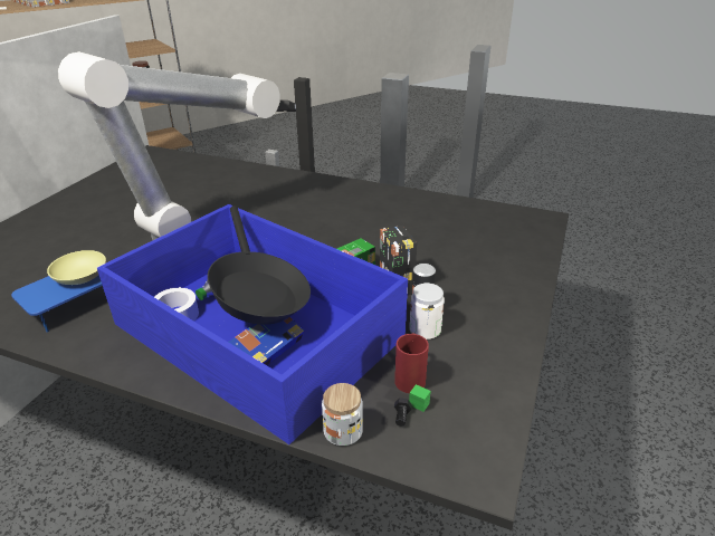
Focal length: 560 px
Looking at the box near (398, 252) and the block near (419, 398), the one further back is the box.
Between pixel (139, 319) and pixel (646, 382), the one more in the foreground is pixel (139, 319).
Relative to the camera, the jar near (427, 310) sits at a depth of 1.3 m.
